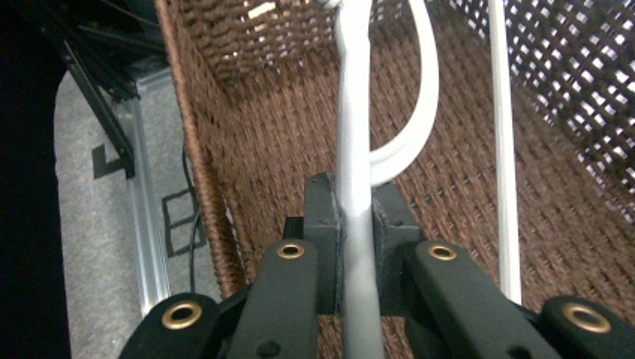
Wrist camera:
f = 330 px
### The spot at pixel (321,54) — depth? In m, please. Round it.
0.33

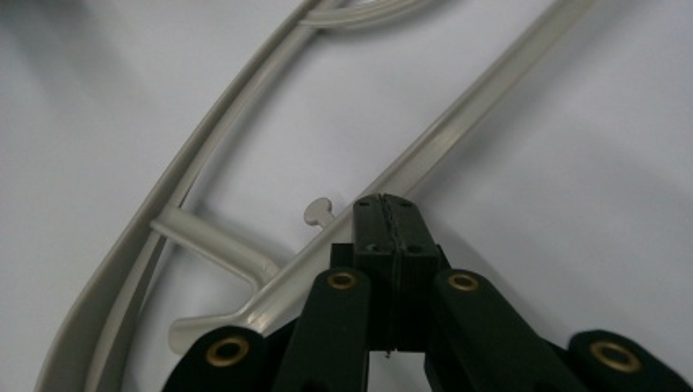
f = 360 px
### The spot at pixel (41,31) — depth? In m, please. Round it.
0.22

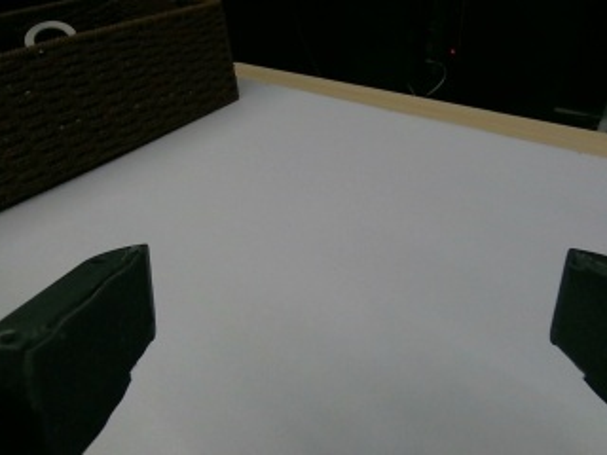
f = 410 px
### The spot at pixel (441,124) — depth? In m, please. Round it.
0.44

